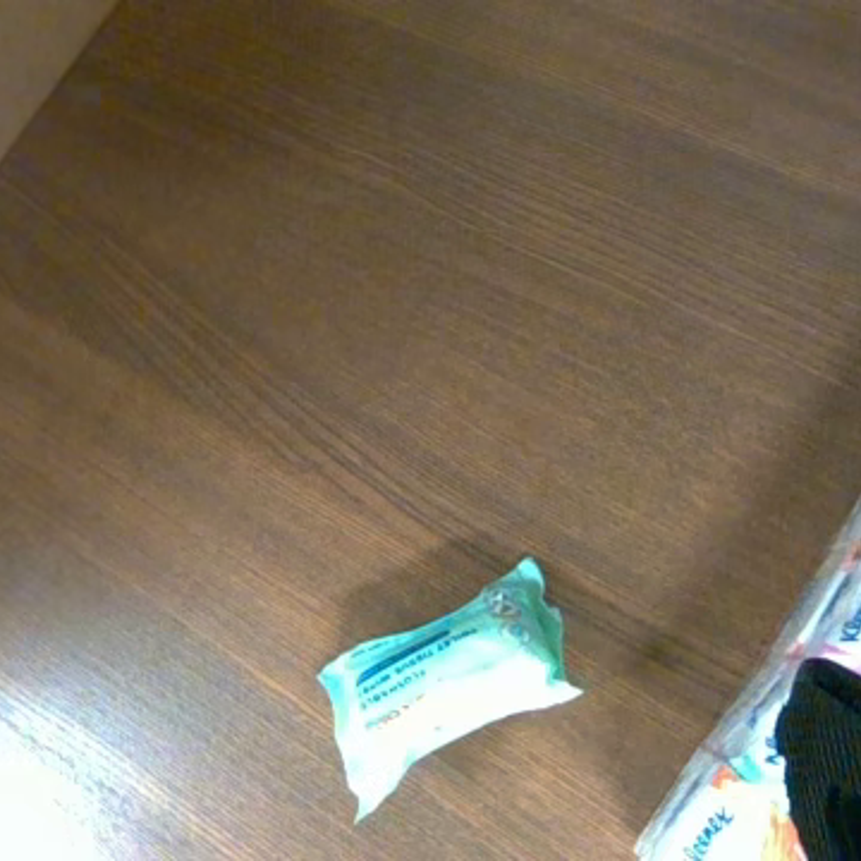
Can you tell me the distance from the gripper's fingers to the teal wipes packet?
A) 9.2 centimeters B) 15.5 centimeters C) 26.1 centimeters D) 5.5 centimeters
C
